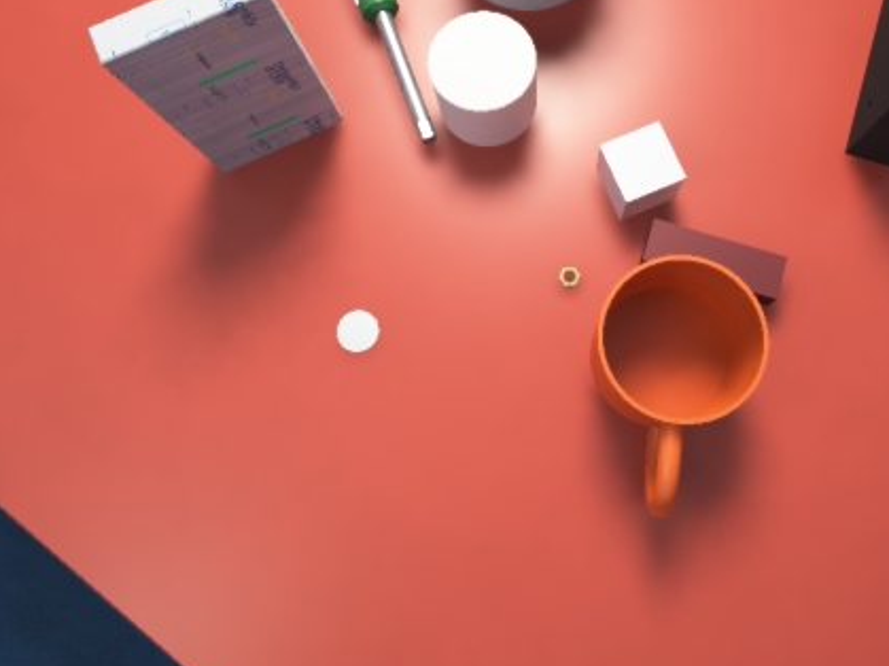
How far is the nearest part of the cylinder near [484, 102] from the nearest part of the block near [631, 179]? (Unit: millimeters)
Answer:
44 mm.
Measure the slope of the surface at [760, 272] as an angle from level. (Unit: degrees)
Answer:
0 deg.
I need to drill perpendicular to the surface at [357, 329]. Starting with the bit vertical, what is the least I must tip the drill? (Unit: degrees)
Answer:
0 deg.
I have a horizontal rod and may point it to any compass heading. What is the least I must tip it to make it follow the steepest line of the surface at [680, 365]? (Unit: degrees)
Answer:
0 deg.
